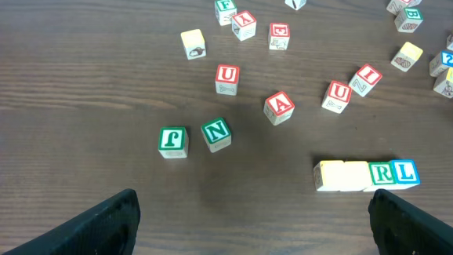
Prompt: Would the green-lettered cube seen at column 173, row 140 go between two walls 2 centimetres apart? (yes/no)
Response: No.

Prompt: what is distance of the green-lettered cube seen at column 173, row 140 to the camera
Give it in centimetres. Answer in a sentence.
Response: Seen from the camera, the green-lettered cube seen at column 173, row 140 lies at a depth of 30.4 centimetres.

